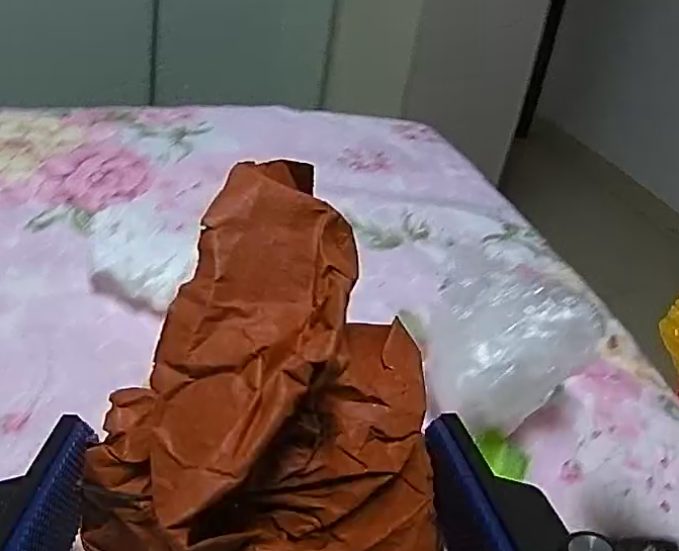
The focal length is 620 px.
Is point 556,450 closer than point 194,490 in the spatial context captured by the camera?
No

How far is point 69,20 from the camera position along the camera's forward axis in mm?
971

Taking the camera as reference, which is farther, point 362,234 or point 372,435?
point 362,234

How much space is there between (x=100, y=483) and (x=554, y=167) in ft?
8.002

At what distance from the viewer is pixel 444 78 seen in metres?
1.110

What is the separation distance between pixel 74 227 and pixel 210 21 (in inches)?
35.06

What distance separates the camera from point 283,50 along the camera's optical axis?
122.2cm

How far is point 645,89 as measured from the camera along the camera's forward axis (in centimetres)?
206.4

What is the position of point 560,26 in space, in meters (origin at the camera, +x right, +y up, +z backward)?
(0.936, 1.010, -2.322)

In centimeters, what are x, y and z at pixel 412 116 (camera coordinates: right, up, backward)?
(14.0, 29.3, -113.2)

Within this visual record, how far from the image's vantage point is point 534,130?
256.3cm

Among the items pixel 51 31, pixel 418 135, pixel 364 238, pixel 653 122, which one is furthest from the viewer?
pixel 653 122

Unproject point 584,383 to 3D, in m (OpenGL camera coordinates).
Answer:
(0.137, -0.059, -0.324)

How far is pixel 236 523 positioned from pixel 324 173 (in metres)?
0.380

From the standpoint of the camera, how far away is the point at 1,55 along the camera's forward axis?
0.942m

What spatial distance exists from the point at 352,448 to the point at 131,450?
1.50 inches

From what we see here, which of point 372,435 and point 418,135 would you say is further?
point 418,135

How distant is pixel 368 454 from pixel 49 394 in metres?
0.204

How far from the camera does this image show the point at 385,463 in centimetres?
9.9

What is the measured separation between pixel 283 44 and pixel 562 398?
1070 mm

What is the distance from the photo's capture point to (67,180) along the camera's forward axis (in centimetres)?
38.2

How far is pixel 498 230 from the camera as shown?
0.438 meters

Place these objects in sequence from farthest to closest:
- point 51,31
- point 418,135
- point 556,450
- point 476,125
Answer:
point 476,125
point 51,31
point 418,135
point 556,450
